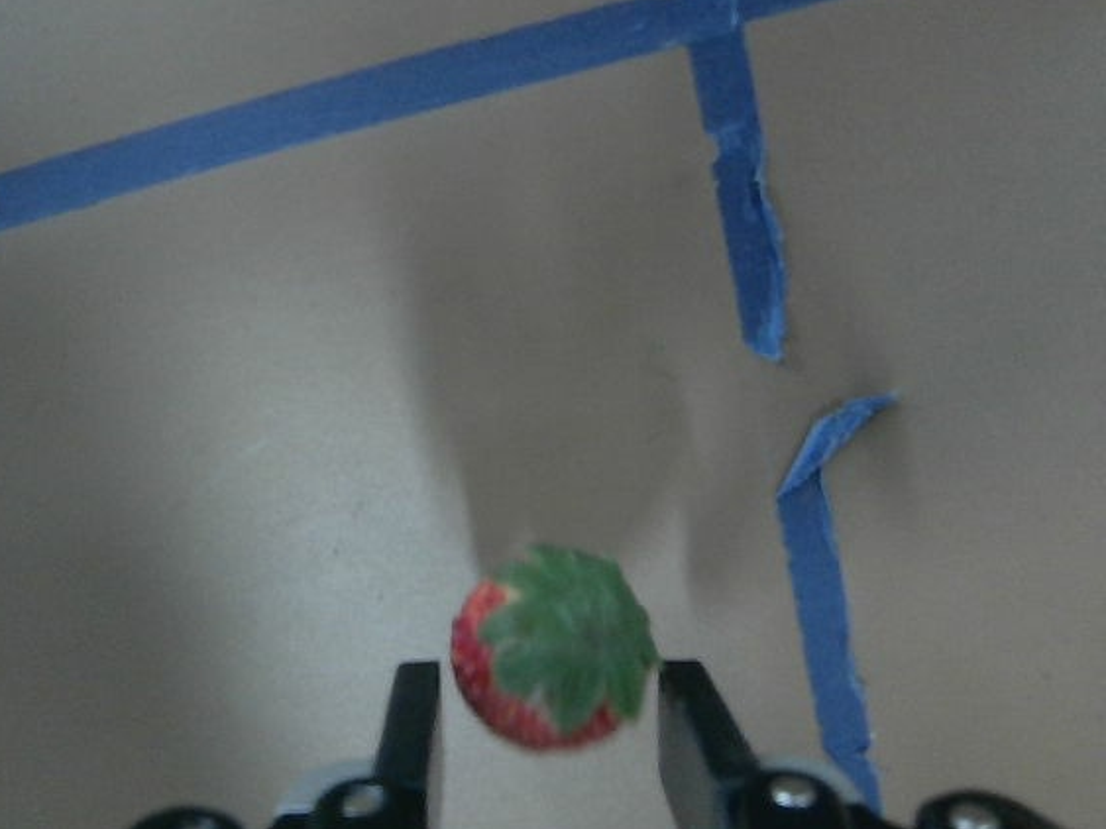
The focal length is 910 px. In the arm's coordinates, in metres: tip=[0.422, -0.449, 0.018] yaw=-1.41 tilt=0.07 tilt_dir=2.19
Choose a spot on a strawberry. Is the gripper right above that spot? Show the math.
Strawberry: at (553, 651)
Where the gripper would land: (549, 716)
Error right in the image ≈ 0.001 m
Error up in the image ≈ 0.018 m
Image right, in the arm's axes = (cos(yaw), sin(yaw)) = (cos(-1.41), sin(-1.41)) = (0.160, -0.987)
Image up, in the arm's axes = (-sin(yaw), cos(yaw)) = (0.987, 0.160)
Move = error right × image right + error up × image up = 0.001 × (0.160, -0.987) + 0.018 × (0.987, 0.160) = (0.018, 0.002) m
Target = tip + move = (0.422, -0.449) + (0.018, 0.002) = (0.440, -0.447) m
Distance to move = √(0.018² + 0.002²) = 0.018 m
Lined up (within 0.02 m)? 0.018 < 0.02, so yes
